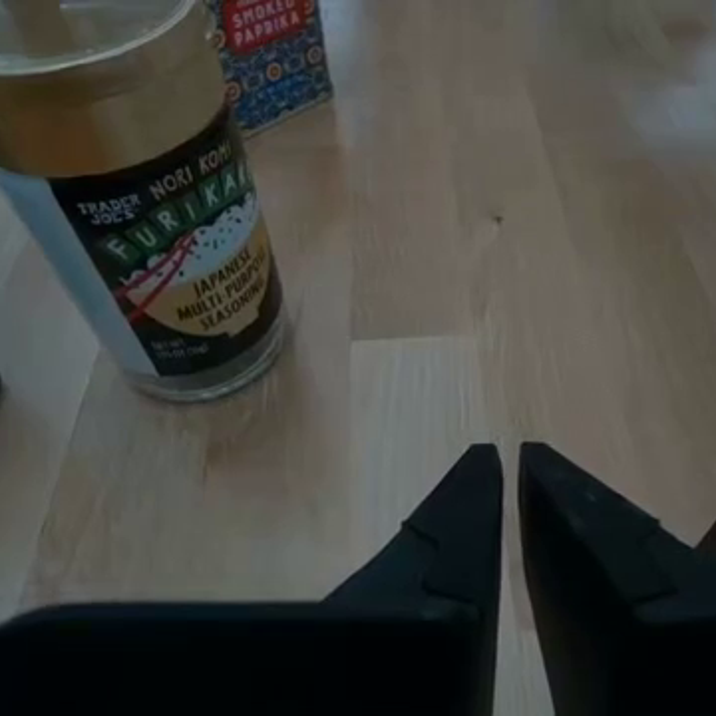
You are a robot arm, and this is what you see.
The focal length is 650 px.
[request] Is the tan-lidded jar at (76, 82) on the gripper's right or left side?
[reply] left
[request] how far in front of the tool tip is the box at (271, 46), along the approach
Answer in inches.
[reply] roughly 8.8 inches
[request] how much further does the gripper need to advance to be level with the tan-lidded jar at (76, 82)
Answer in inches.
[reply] roughly 1.8 inches
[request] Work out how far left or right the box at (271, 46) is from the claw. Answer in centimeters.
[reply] left: 8.9 centimeters
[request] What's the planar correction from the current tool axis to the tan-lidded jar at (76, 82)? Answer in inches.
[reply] left: 3.4 inches, then up: 2.5 inches
